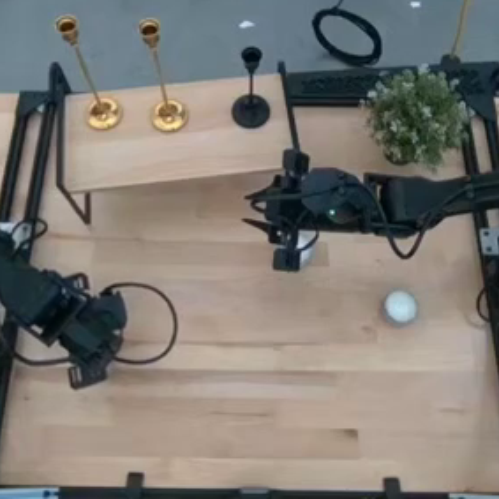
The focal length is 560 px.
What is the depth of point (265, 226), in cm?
83.2
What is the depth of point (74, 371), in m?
0.851
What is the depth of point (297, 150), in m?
0.827
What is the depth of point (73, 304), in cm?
76.7
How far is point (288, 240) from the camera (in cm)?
82.6
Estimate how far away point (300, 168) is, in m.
0.836
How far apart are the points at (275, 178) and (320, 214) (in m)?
0.091
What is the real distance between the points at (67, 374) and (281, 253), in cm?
37.6
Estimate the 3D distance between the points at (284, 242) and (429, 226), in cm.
20.6
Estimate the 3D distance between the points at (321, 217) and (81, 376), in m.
0.433
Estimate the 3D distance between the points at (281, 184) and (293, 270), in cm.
12.8
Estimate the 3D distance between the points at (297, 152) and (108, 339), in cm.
37.3
